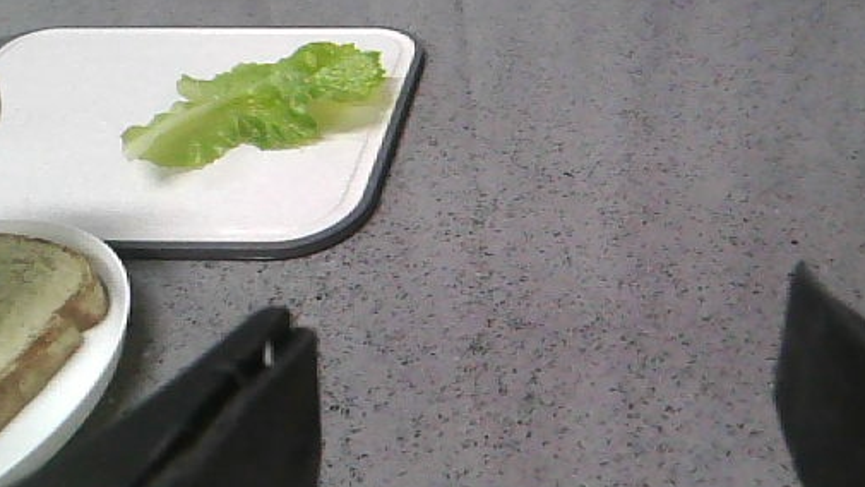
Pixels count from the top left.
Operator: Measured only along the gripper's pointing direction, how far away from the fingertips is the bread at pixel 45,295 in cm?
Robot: approx. 22.2 cm
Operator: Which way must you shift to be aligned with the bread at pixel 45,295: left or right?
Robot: left
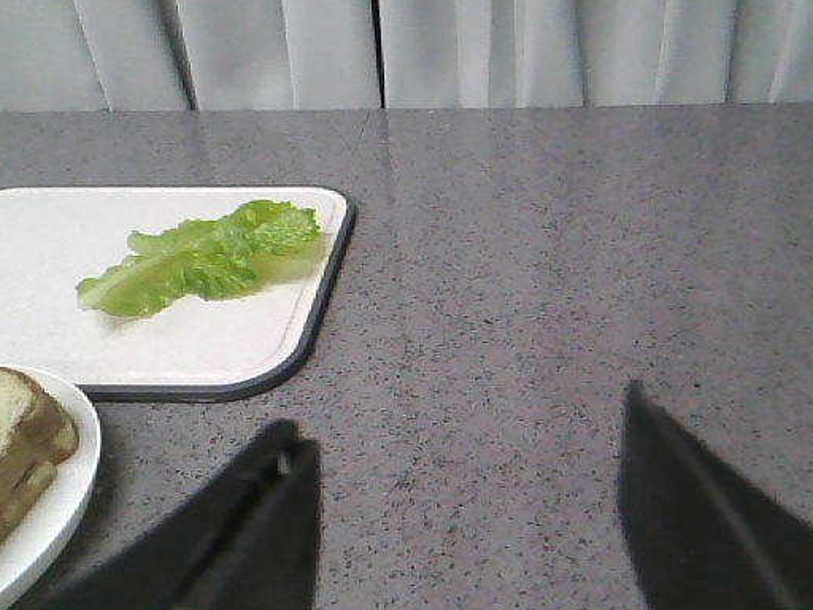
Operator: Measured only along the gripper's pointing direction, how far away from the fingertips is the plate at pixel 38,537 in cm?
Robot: approx. 17.7 cm
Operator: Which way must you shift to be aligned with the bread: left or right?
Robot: left
